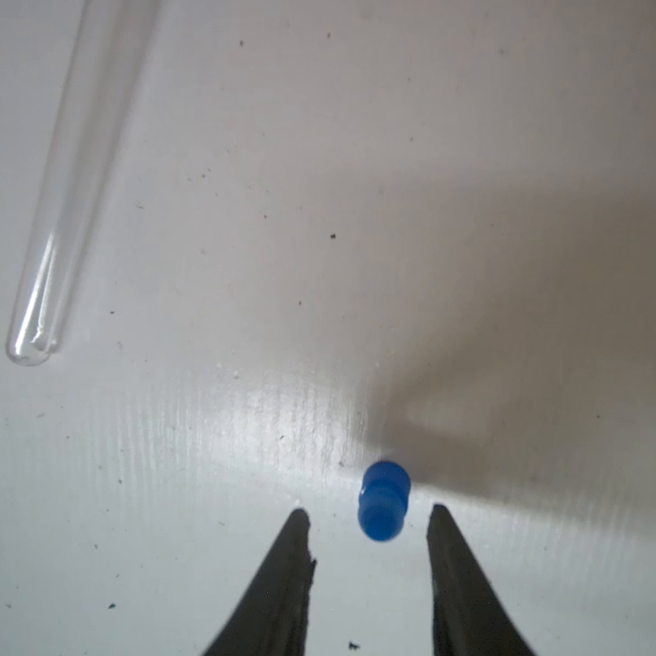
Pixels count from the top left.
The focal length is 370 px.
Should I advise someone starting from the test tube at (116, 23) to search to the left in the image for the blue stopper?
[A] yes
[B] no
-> [B] no
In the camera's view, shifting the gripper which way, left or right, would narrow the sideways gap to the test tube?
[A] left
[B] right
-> [A] left
